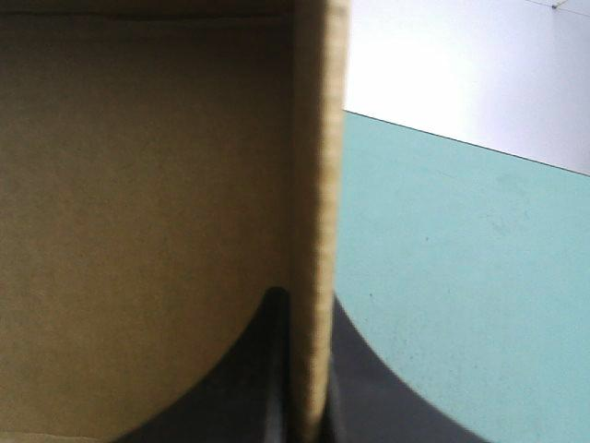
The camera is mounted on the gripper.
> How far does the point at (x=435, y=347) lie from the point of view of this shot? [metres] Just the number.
0.411
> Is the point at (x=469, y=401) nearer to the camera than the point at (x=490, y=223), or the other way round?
point at (x=469, y=401)
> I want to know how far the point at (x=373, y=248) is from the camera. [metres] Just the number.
0.455
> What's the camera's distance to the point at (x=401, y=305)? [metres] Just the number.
0.428
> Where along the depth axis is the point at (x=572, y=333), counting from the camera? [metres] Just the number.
0.432
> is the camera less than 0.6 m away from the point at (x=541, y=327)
Yes
